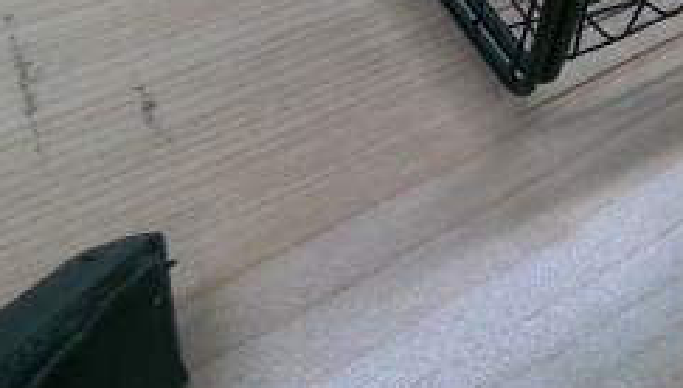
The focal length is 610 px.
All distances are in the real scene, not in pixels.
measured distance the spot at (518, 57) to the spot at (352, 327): 6 cm.
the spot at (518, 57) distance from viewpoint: 11 cm.
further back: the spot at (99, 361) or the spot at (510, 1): The spot at (510, 1).
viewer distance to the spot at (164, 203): 12 cm.
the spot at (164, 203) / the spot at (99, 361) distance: 5 cm.
